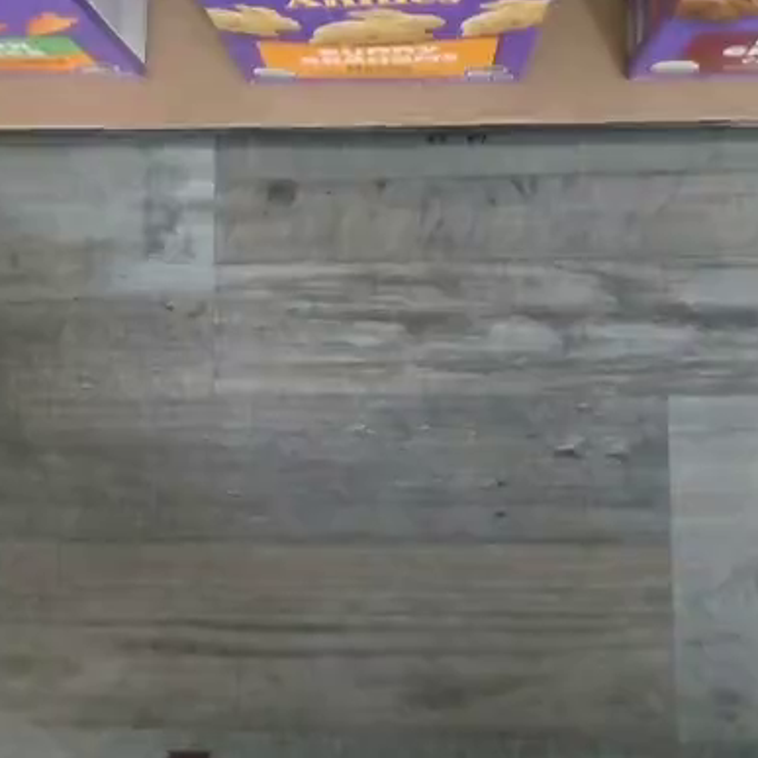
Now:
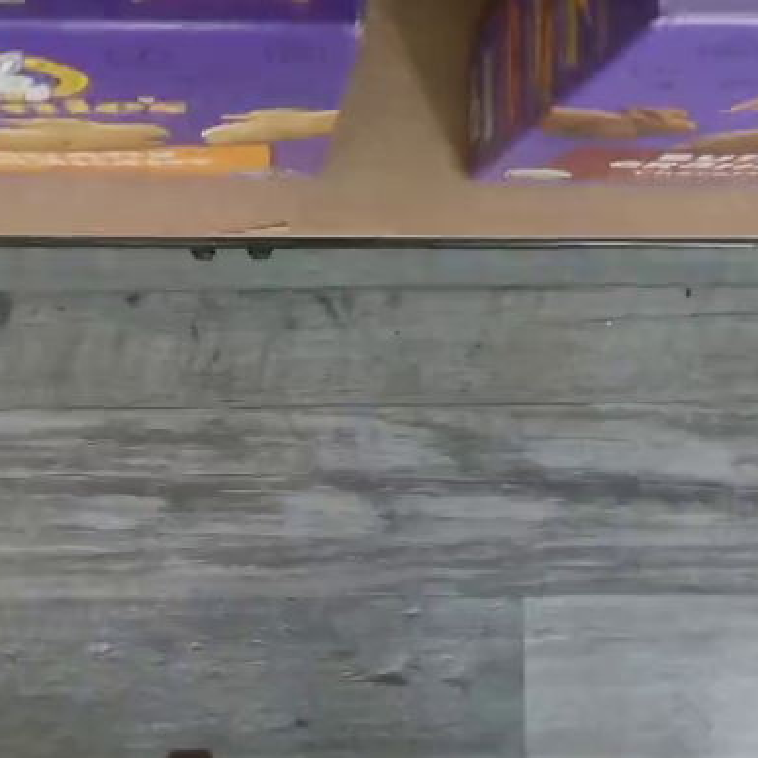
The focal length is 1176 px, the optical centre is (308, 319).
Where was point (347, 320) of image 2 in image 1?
[534, 198]
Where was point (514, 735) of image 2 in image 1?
[662, 496]
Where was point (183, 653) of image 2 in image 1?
[416, 433]
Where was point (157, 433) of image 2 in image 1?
[398, 278]
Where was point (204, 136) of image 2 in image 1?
[463, 27]
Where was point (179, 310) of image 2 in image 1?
[413, 191]
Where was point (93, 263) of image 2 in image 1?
[353, 159]
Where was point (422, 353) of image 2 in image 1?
[590, 220]
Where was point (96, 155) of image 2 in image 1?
[386, 51]
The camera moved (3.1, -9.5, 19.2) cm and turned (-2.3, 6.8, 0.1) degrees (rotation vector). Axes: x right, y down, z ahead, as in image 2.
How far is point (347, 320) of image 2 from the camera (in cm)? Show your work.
Same point in image 1: (534, 198)
Lens distortion: small
With the camera's turn undone = (534, 198) rotated by (2.3, -6.8, -0.1) degrees = (392, 152)
Disparity in y = 152 - 320 = -168 px
Pixels from centre = 152 - 319 = -167 px
Depth = (focal length * move down - pixels from centre * move ahead) / disparity = (1176 * (-9.5) - (-167) * 19.2) / (-168) = (-11172 - (-3206.4)) / (-168) = -7965.6 / (-168) = 47.4 cm
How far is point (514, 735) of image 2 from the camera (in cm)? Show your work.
Same point in image 1: (662, 496)
Lens distortion: small
With the camera's turn undone = (662, 496) rotated by (2.3, -6.8, -0.1) degrees = (513, 443)
Disparity in y = 443 - 735 = -292 px
Pixels from centre = 443 - 319 = 124 px
Depth = (focal length * move down - pixels from centre * move ahead) / disparity = (1176 * (-9.5) - 124 * 19.2) / (-292) = (-11172 - 2380.8) / (-292) = -13552.8 / (-292) = 46.4 cm
